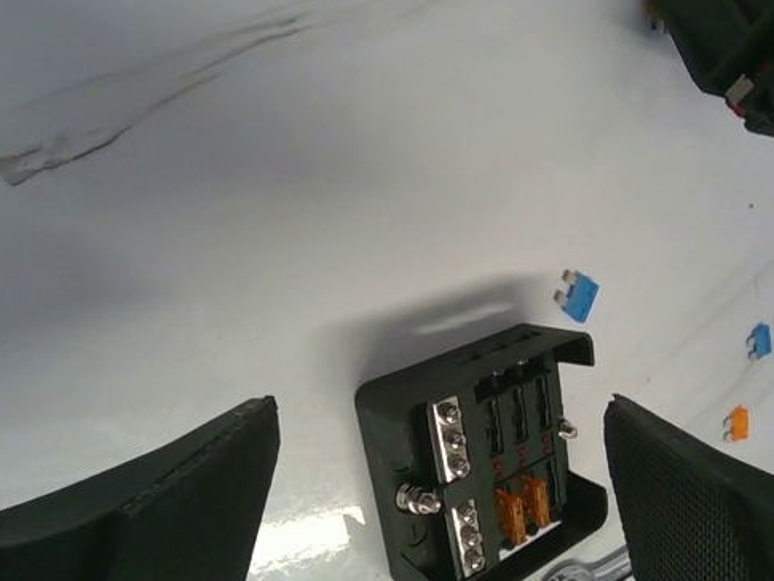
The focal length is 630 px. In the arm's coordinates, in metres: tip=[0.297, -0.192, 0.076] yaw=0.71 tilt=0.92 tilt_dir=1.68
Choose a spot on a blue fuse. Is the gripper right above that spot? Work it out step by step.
Blue fuse: at (576, 302)
Spot straight below the gripper: (296, 358)
Gap right in the image ≈ 0.131 m
Gap up in the image ≈ 0.008 m
Image right, in the arm's axes = (cos(yaw), sin(yaw)) = (cos(0.71), sin(0.71)) = (0.758, 0.652)
Image up, in the arm's axes = (-sin(yaw), cos(yaw)) = (-0.652, 0.758)
Move = gap right × image right + gap up × image up = 0.131 × (0.758, 0.652) + 0.008 × (-0.652, 0.758) = (0.094, 0.091) m
Target = tip + move = (0.297, -0.192) + (0.094, 0.091) = (0.391, -0.101) m
Length of the move = √(0.094² + 0.091²) = 0.131 m
Lined up (within 0.02 m)? 0.131 ≥ 0.02, so no
